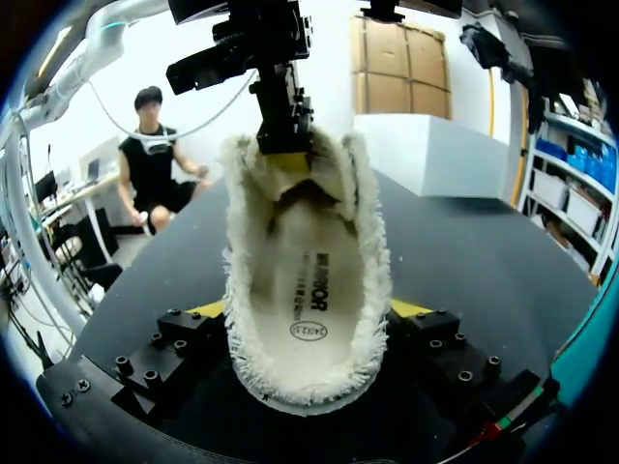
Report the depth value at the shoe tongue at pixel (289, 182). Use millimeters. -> The estimated depth of the shoe tongue at pixel (289, 182) from the camera is 146 mm.
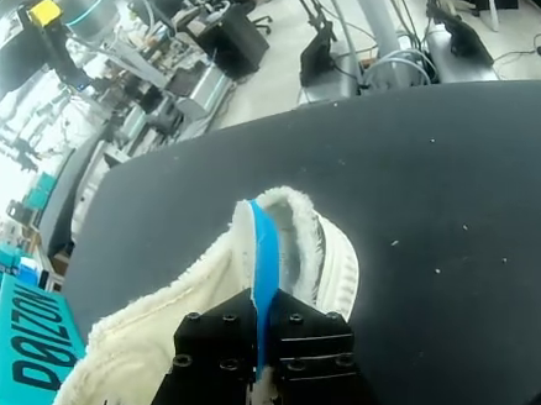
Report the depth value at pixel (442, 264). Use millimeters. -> The estimated depth of pixel (442, 264) from the camera is 123 mm.
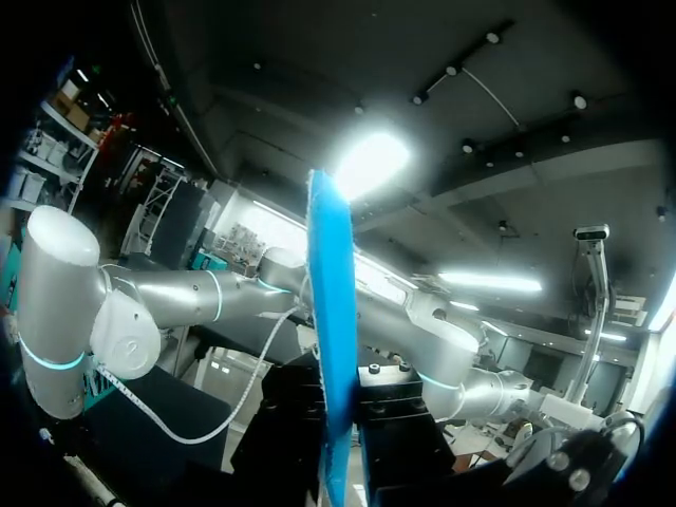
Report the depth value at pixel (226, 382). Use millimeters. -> The estimated depth of pixel (226, 382) from the camera is 1194 mm.
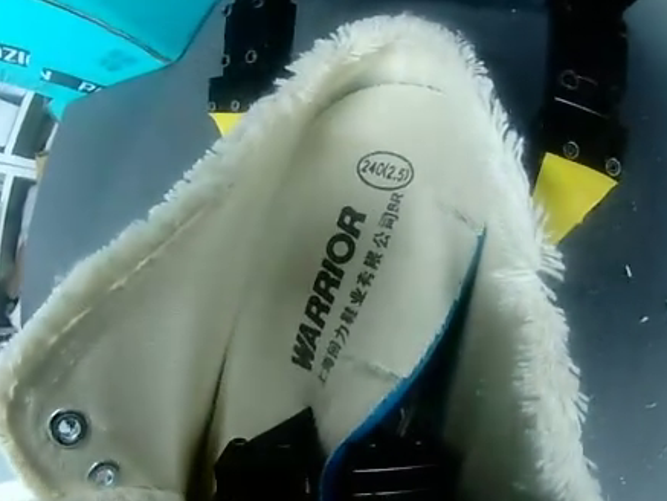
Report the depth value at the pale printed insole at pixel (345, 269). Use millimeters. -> The estimated depth of the pale printed insole at pixel (345, 269) from the camera is 86 mm.
